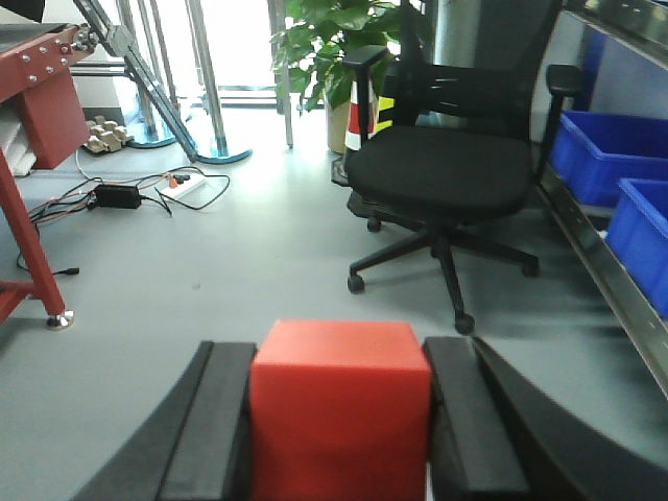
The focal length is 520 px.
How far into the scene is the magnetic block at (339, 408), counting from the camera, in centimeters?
about 8.9 cm
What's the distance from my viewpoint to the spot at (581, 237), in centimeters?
about 138.8 cm
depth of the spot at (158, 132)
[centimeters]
about 280.8 cm
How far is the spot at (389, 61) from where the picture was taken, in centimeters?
about 204.4 cm
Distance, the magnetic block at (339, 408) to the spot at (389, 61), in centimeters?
about 208.9 cm
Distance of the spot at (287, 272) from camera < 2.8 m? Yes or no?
yes
